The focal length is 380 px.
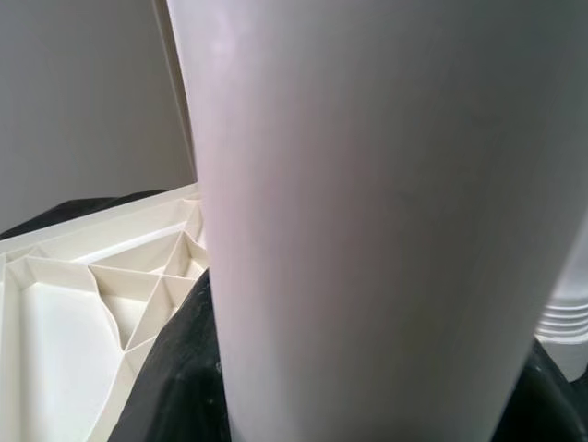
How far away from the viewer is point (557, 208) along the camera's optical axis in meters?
0.052

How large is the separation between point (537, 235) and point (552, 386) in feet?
0.096

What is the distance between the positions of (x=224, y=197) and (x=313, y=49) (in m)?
0.024

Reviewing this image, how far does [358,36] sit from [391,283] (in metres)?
0.032

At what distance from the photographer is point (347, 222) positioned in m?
0.049

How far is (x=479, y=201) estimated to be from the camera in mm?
48

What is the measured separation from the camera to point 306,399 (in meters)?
0.061

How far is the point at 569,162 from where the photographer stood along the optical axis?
0.049m

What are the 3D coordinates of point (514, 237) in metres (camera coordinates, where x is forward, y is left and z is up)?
(0.052, -0.031, -0.002)

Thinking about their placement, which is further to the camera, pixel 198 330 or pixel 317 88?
pixel 198 330

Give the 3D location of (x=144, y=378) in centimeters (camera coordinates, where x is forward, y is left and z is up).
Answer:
(6.2, 2.5, -2.6)

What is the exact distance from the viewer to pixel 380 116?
0.145ft

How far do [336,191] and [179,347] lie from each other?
1.52 inches

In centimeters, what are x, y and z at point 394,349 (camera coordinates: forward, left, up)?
(5.7, -1.5, -2.0)

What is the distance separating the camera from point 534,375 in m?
0.064

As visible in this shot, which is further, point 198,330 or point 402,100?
point 198,330

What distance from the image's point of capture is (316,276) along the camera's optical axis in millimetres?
53

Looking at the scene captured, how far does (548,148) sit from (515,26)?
0.053 ft

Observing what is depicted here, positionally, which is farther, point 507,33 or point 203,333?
point 203,333

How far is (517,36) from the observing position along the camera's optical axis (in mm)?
41
